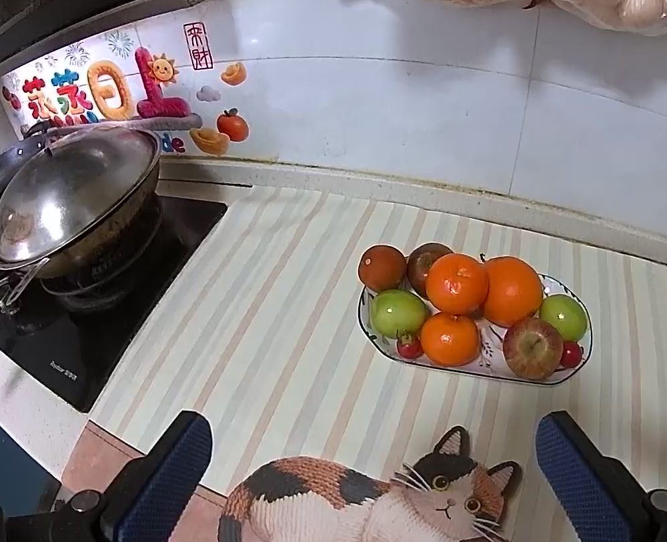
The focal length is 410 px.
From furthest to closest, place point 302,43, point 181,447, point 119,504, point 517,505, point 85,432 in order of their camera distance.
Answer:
1. point 302,43
2. point 85,432
3. point 517,505
4. point 181,447
5. point 119,504

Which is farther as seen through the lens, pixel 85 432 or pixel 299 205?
pixel 299 205

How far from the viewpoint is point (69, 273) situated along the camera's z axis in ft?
1.60

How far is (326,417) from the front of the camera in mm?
409

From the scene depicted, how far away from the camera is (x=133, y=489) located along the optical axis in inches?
2.91

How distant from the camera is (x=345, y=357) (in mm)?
456

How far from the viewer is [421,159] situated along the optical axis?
22.22 inches

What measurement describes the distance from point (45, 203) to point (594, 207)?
0.76 metres

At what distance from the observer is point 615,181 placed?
1.483 ft

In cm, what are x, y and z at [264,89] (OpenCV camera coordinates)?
(-10.7, -27.2, 56.5)

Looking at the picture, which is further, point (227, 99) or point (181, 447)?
point (227, 99)

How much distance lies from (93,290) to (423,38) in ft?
1.83

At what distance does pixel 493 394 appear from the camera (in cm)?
39.8

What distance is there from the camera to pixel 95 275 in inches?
20.20

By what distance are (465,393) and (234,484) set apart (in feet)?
0.86

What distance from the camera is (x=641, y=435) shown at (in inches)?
12.99

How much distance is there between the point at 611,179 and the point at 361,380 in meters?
0.43

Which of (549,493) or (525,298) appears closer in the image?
(549,493)

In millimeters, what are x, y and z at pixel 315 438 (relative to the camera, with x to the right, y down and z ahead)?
(-20, 170, 394)

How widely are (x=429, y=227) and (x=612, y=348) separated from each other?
308 mm

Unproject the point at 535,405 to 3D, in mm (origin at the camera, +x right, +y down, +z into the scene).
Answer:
(214, 143, 382)

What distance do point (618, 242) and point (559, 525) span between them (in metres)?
0.42

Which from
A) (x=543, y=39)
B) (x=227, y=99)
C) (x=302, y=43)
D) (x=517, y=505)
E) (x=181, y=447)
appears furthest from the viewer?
(x=227, y=99)
